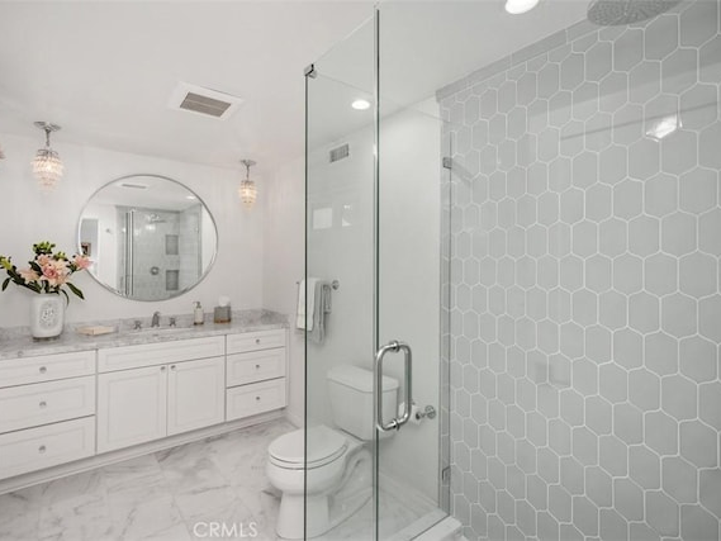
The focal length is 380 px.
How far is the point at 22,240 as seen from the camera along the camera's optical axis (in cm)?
257

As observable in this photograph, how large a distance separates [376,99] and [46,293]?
2.52m

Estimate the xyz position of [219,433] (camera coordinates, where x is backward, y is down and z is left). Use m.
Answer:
(-2.96, 1.28, 1.10)

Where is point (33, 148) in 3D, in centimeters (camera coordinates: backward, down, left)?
(-259, -84, 226)

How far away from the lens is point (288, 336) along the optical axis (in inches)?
129

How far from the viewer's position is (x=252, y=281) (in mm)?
3612

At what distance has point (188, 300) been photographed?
3260 millimetres

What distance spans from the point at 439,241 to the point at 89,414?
7.84 ft

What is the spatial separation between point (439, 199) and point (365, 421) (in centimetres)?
91

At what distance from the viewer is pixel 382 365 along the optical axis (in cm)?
134

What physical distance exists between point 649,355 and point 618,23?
0.97 metres

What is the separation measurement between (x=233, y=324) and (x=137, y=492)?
4.37 ft

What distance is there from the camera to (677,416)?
1083 millimetres

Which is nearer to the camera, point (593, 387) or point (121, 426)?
point (593, 387)

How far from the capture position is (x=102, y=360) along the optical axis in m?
2.41

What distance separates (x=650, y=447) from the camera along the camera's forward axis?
3.70 ft

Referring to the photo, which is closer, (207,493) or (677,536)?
(677,536)

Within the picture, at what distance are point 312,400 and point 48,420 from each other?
183cm

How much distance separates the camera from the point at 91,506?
2040mm

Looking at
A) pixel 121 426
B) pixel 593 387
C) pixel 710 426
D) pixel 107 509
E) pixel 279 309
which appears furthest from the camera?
pixel 279 309

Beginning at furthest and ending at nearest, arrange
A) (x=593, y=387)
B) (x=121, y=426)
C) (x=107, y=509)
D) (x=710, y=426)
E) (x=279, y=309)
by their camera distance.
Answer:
(x=279, y=309) → (x=121, y=426) → (x=107, y=509) → (x=593, y=387) → (x=710, y=426)

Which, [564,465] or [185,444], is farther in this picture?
[185,444]

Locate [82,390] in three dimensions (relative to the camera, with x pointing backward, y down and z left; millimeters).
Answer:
(-2332, 747, 1723)
